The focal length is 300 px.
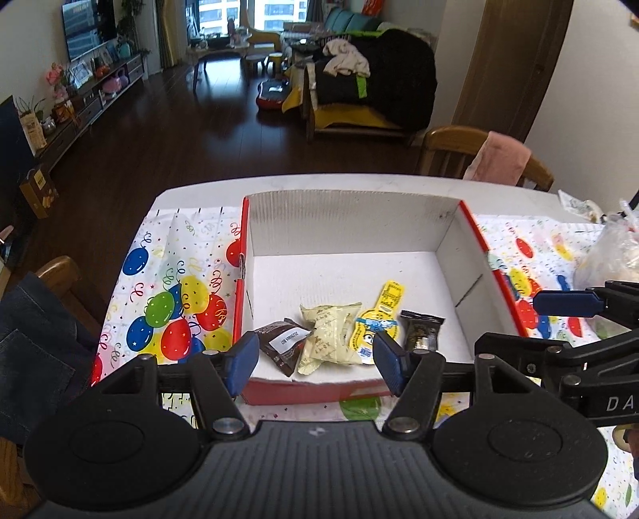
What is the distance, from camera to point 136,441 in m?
0.047

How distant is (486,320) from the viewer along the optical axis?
0.307 metres

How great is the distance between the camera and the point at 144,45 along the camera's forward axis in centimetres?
279.9

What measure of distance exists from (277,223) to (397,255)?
18.2cm

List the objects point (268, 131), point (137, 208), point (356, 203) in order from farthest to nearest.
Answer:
point (268, 131) → point (137, 208) → point (356, 203)

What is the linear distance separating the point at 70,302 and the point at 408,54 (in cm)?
199.1

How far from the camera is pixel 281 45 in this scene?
301.2 centimetres

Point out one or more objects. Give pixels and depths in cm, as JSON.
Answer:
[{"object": "pale pack", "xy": [328, 333], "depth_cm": 30.0}, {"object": "box", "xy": [351, 223], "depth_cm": 38.1}, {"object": "balloon cloth", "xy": [171, 304], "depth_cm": 35.3}, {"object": "table", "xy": [192, 192], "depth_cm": 49.0}, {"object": "brown pack", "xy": [282, 344], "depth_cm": 29.6}, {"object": "black pack", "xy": [419, 331], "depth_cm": 32.4}]

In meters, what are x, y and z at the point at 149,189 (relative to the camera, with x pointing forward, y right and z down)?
(1.597, -1.026, -0.473)

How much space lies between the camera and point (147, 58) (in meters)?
2.929

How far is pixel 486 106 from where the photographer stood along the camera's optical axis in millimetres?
1864

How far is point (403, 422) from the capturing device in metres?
0.060

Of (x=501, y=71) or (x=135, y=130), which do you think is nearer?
(x=501, y=71)

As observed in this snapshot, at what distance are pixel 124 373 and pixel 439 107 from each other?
7.854 ft

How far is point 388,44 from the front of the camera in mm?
1416

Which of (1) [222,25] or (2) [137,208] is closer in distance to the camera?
(2) [137,208]

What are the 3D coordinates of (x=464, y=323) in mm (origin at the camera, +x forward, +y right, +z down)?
(355, 195, 75)

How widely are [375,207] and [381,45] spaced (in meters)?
1.693
